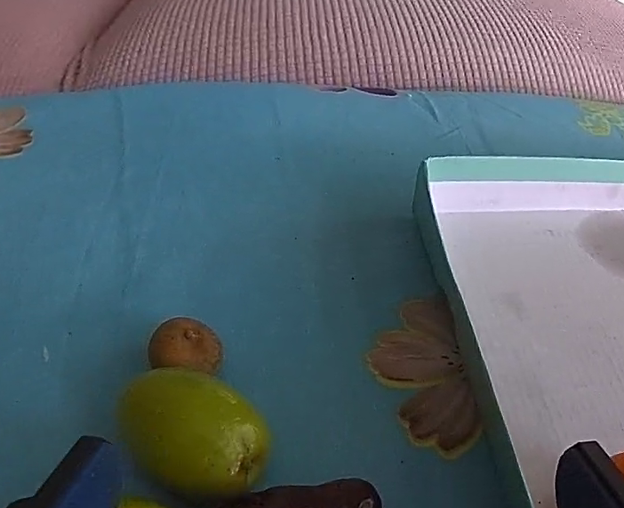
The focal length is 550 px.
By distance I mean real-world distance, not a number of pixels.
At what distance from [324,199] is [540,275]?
10.8 centimetres

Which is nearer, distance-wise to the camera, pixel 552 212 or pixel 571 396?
pixel 571 396

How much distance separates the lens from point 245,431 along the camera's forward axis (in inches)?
6.00

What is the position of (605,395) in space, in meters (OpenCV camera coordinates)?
(0.115, 0.054, 0.186)

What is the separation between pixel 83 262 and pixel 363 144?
0.522ft

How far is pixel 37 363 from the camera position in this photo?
191mm

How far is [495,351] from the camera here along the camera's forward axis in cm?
20.1

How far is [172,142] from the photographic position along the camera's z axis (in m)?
0.29

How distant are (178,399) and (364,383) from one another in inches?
2.81

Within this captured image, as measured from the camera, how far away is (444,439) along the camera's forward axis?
17.9 cm

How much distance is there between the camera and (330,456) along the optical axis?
17.3 centimetres

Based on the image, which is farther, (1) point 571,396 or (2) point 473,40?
(2) point 473,40

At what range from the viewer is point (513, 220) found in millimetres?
255

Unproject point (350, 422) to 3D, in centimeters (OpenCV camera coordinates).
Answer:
(1.3, 5.8, 18.3)

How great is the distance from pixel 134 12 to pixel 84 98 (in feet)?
0.69

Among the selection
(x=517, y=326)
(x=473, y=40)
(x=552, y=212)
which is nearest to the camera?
(x=517, y=326)

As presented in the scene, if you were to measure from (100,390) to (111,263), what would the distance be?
0.06m

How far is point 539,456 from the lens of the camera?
0.17m

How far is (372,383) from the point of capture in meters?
0.19

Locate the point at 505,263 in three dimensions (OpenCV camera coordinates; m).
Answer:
(0.087, 0.004, 0.235)

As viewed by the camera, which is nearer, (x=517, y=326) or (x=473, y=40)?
(x=517, y=326)

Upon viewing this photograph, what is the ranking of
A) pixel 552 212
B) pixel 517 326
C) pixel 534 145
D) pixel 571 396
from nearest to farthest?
1. pixel 571 396
2. pixel 517 326
3. pixel 552 212
4. pixel 534 145

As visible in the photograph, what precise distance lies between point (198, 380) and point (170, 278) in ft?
0.24
